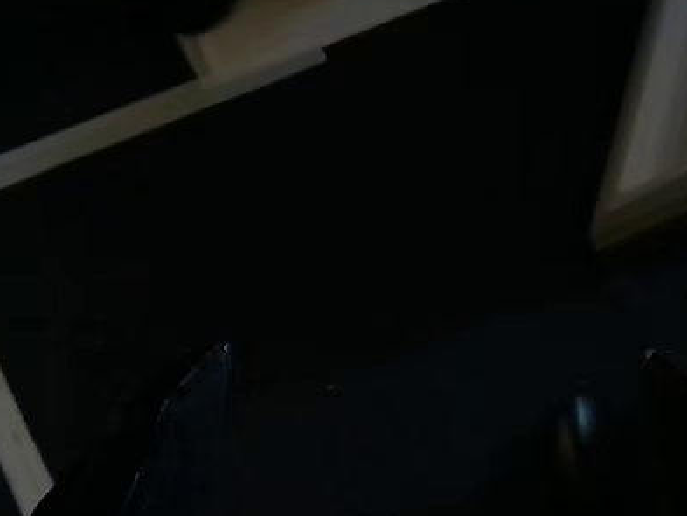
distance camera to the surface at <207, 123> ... 71.1 centimetres
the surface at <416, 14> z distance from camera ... 75.5 centimetres
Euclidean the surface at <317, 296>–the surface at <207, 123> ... 20.2 centimetres
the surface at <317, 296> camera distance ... 69.3 centimetres
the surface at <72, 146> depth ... 69.6 centimetres
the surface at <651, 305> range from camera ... 72.2 centimetres
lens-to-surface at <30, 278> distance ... 67.0 centimetres
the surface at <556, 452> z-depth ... 68.2 centimetres
